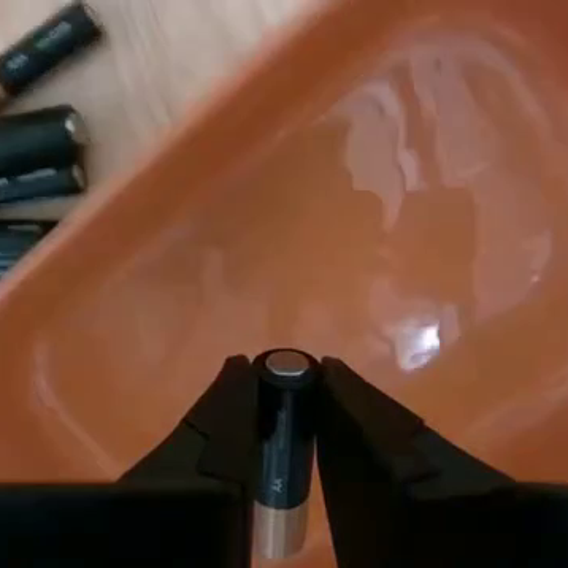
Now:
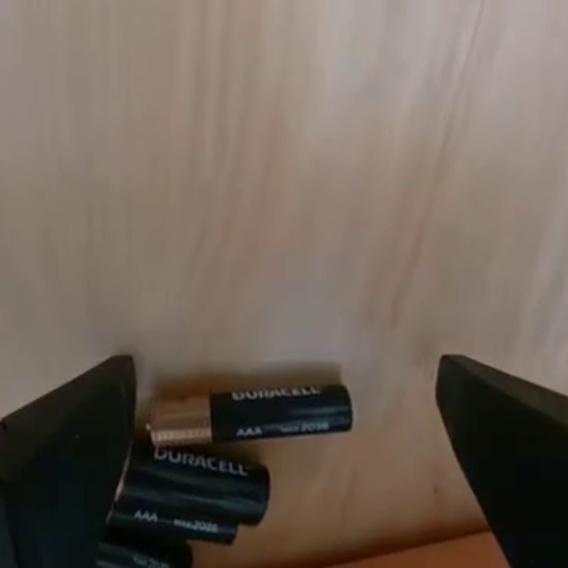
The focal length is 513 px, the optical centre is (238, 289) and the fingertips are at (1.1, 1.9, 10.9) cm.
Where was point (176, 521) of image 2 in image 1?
[21, 177]
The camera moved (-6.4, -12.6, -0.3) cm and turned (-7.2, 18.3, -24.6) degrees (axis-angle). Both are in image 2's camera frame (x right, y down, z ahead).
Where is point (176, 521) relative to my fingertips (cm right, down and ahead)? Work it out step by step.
Match in image 1: (21, 177)
Lens distortion: small
With the camera's turn undone = (21, 177) rotated by (7.2, -18.3, 24.6) degrees = (-117, -66)
Shift in y = -66 - 521 = -587 px
Pixels from centre = -66 - 289 = -355 px
Depth = (focal length * move down - pixels from centre * move ahead) / shift = (513 * (-12.6) - (-355) * (-0.3)) / (-587) = (-6463.8 - 106.5) / (-587) = -6570.3 / (-587) = 11.2 cm
Right of the camera = (x - centre x) * depth / focal length = (176 - 238) * 11.2 / 513 = -1.4 cm
Down from the camera = (y - centre y) * depth / focal length = (521 - 289) * 11.2 / 513 = 5.1 cm
From the fingertips = (right, down, depth) - fingertips = (-1.4, 5.1, 11.2) - (1.1, 1.9, 10.9) = (-2.5, 3.2, 0.3) cm
Between the fingers? no
